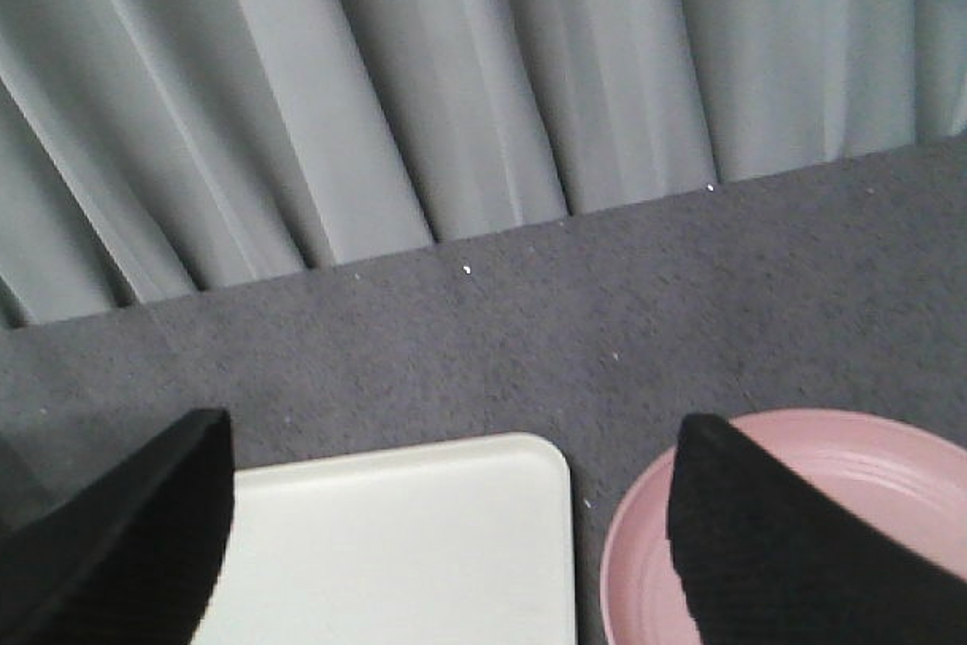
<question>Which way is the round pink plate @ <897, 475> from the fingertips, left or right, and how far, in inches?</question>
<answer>About 8.7 inches right.</answer>
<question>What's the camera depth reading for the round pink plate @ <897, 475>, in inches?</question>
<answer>Looks like 15.4 inches.</answer>
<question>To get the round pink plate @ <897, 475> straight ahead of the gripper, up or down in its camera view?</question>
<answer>Move the hand down.</answer>
